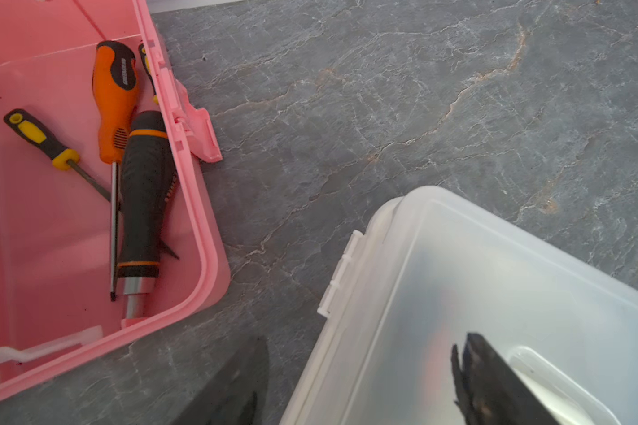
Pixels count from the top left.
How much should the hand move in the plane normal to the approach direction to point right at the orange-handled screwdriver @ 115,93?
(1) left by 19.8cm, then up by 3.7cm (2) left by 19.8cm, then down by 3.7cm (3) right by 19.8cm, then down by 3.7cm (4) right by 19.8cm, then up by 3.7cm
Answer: (1)
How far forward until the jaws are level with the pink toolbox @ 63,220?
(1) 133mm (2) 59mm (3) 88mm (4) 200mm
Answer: (1)
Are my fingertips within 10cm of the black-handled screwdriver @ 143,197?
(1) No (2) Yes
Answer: (1)
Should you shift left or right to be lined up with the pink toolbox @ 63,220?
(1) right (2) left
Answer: (2)
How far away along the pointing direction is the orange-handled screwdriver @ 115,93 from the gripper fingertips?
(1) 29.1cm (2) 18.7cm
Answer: (2)
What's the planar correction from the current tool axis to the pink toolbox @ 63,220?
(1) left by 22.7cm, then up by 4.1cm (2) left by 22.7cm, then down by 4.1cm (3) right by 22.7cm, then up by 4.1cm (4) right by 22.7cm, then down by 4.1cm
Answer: (2)
